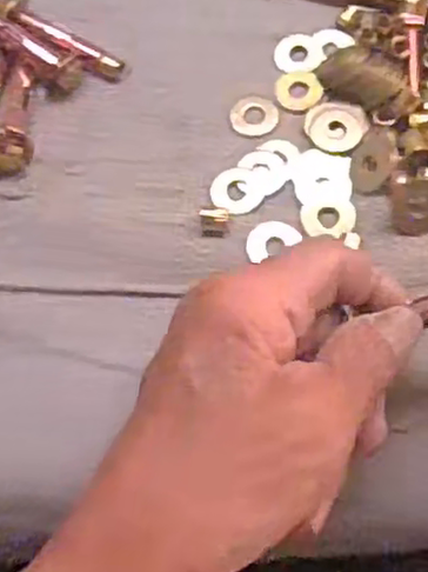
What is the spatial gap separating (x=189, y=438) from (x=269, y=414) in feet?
0.071

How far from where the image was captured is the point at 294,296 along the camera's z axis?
8.79 inches

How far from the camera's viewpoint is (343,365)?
0.218 m

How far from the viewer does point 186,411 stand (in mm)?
206

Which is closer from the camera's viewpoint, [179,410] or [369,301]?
[179,410]

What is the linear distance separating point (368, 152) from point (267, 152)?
4.1cm

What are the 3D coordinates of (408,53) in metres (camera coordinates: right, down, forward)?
(0.082, -0.097, 0.310)

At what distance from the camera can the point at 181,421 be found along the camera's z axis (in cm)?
20.6

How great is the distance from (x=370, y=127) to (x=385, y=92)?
1.6 centimetres

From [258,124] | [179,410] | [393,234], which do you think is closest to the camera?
[179,410]

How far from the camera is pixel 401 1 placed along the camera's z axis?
1.066 ft

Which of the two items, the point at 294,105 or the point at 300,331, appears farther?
the point at 294,105

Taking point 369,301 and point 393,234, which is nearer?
point 369,301

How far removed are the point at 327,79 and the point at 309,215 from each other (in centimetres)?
6.6

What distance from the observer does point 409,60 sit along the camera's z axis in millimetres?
309

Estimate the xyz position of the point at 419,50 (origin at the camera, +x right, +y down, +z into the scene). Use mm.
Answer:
(87, -99, 310)

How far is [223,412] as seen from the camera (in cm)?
20.6

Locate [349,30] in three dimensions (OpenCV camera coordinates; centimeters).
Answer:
(6.0, -11.3, 32.8)

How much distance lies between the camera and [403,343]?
233 mm

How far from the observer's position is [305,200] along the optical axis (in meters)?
0.301

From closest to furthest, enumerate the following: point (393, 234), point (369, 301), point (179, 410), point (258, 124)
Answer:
1. point (179, 410)
2. point (369, 301)
3. point (393, 234)
4. point (258, 124)

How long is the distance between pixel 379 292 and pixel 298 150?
88 mm

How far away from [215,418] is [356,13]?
20.4 cm
